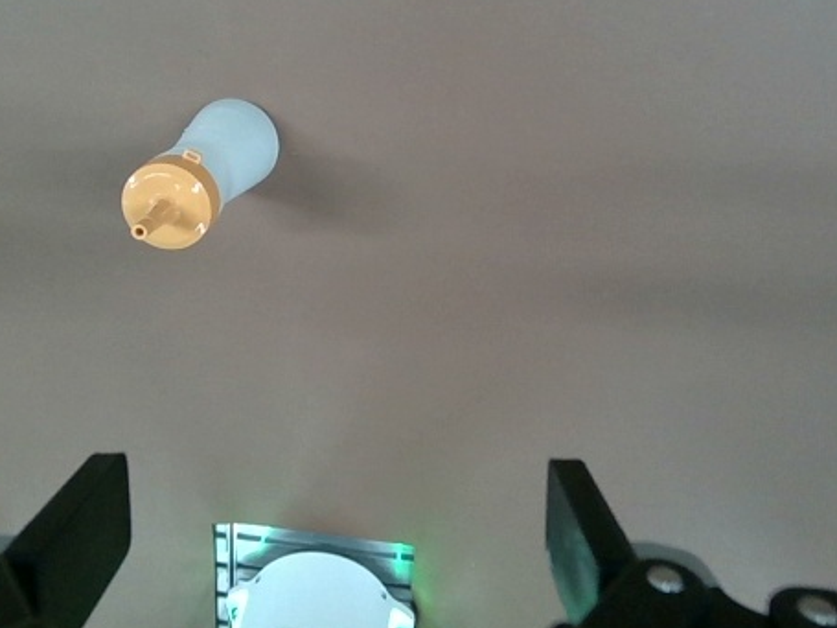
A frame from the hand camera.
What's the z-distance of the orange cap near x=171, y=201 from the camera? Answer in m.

0.404 metres, roughly.

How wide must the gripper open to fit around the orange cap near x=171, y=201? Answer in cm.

It's about 5.5 centimetres across.

